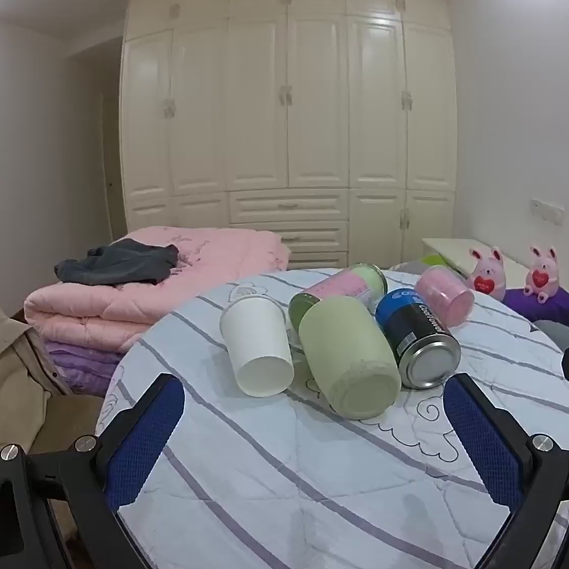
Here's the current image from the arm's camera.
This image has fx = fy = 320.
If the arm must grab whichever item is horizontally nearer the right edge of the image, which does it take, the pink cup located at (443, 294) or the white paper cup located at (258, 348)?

The pink cup

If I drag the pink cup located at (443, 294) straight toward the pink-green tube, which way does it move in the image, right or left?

Left

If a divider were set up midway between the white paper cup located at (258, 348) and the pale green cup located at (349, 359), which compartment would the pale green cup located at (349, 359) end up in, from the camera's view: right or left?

Right

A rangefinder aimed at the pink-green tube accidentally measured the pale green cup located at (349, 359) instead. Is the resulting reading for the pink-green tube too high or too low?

Too low

